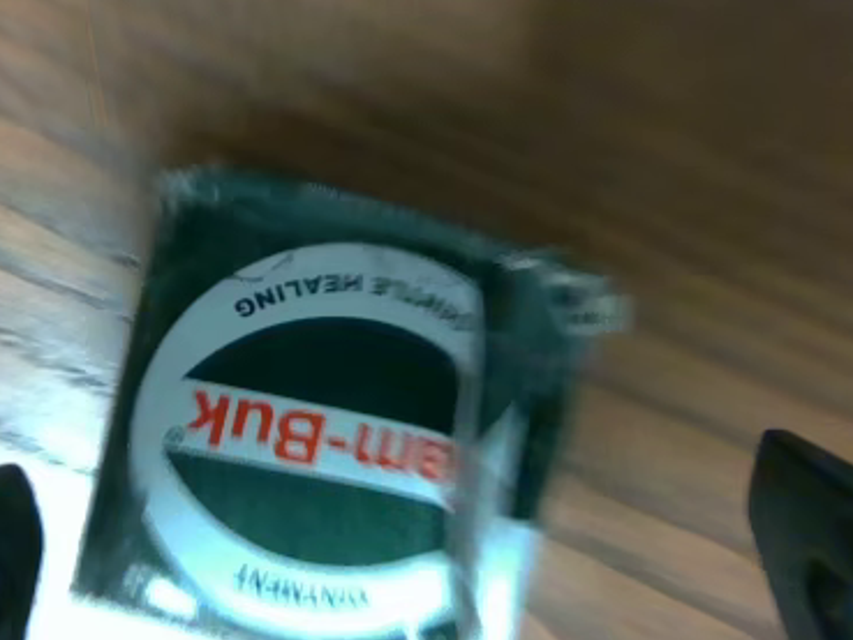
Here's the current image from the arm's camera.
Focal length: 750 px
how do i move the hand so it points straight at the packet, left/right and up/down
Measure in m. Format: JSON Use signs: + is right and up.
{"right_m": -0.002, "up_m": 0.018}
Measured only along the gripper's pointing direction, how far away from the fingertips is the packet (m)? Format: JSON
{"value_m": 0.013}
